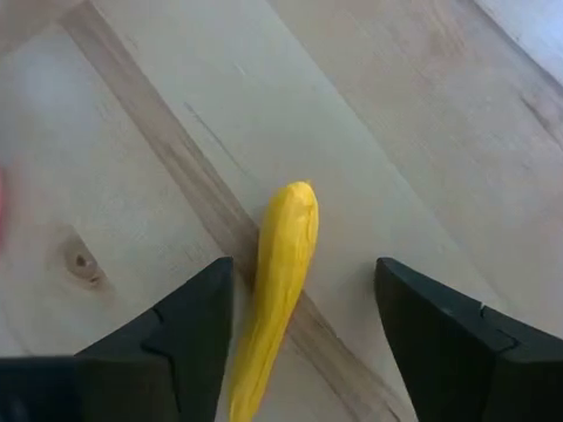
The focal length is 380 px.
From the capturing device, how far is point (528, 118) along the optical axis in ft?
0.36

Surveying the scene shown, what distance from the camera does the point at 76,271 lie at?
105 mm

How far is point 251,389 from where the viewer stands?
0.318 ft

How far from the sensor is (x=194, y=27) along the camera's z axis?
0.11 metres

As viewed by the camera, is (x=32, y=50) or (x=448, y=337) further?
(x=32, y=50)

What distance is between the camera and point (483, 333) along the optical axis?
0.07 m

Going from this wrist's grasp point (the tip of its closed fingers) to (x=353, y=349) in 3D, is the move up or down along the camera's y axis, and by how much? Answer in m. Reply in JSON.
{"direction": "down", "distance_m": 0.020}

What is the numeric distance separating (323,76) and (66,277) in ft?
0.30

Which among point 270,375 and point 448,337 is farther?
point 270,375

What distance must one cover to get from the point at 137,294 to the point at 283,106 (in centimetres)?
6.7

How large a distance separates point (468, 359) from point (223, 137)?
3.13 inches

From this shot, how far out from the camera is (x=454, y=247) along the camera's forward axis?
0.348 ft

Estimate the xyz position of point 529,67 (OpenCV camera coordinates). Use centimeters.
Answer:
(7.2, -4.2, 11.0)

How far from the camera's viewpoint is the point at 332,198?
0.11 metres

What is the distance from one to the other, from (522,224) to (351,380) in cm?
6.4

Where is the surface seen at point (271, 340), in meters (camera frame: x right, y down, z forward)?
(-0.002, 0.032, 0.094)

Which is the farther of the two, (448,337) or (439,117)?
(439,117)

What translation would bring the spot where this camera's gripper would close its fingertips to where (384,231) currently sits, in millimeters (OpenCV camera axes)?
(19, -12, -3)

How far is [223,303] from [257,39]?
7.5 centimetres

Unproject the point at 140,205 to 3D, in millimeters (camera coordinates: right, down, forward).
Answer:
(-40, -2, 107)

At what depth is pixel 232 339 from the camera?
0.333 feet

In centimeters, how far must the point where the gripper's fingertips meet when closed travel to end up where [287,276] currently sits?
1.9

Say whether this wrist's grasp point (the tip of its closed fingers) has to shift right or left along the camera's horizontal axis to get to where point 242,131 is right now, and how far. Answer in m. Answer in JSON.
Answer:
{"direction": "left", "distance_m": 0.021}

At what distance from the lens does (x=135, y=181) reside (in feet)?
0.35

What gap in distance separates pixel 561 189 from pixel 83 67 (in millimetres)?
141
